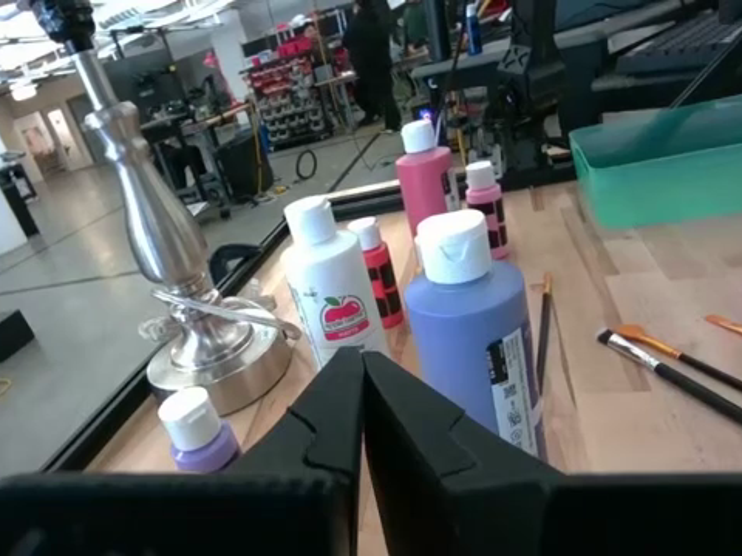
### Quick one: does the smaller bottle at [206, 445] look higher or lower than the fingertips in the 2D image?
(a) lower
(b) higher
a

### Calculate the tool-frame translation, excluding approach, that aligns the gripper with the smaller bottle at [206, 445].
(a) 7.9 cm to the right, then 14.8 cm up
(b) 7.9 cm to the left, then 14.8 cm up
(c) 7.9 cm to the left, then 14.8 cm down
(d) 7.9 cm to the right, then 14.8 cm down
c

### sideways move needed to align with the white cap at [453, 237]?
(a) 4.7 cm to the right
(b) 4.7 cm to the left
a

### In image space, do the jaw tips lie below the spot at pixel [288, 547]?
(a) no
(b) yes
a

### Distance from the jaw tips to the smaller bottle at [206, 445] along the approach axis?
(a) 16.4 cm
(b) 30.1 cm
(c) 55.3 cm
a

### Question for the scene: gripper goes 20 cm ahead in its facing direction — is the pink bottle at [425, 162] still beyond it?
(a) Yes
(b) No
a

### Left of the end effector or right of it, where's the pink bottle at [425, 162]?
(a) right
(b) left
a

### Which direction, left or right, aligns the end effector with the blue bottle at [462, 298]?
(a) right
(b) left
a

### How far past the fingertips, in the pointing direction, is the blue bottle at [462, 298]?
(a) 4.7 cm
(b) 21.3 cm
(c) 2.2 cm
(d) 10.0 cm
d

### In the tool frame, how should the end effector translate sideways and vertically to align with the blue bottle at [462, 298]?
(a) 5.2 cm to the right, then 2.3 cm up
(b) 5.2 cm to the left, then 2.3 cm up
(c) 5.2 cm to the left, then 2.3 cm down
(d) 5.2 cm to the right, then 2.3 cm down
d

